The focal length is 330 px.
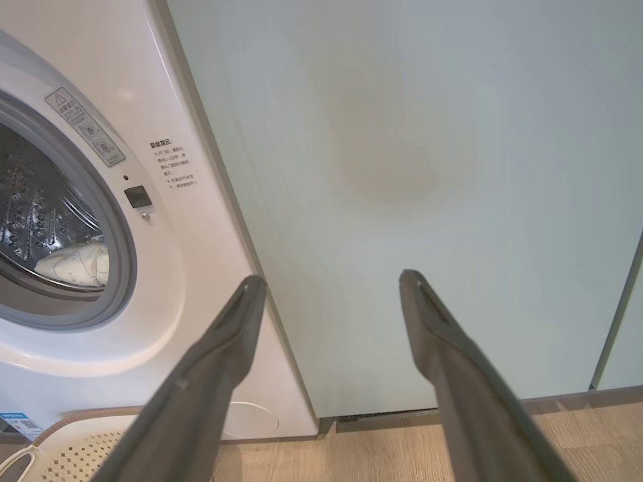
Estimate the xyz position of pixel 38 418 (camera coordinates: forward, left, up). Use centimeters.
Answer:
(57.7, 50.7, -31.8)

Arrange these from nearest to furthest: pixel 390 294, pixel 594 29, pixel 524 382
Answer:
pixel 594 29 < pixel 390 294 < pixel 524 382

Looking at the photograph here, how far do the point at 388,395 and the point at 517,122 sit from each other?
0.40 m

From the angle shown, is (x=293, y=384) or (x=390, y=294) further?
(x=293, y=384)

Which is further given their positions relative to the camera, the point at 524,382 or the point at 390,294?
the point at 524,382

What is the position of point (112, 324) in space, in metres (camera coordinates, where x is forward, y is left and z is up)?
(0.459, 0.290, -0.116)

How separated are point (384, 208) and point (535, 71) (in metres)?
0.17

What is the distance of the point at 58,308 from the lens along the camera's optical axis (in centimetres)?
47.7

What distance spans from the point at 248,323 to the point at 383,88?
0.24 m

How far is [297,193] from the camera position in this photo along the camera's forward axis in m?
0.32

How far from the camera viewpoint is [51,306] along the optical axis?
482 mm

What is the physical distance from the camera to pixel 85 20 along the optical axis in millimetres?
252

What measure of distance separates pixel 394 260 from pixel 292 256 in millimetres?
113

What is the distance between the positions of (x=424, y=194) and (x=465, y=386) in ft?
0.88

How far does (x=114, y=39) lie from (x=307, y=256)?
254 millimetres

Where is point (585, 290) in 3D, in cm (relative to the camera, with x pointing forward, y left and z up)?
(36.3, -30.8, -5.8)

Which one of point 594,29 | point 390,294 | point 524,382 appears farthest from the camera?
point 524,382

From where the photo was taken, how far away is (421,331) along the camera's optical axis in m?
0.08

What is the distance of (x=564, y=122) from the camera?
0.27 metres

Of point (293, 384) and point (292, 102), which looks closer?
point (292, 102)

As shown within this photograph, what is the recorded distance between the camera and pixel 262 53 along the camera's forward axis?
0.854ft

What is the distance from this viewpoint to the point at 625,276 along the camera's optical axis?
0.35m

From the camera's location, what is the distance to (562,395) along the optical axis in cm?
46.9
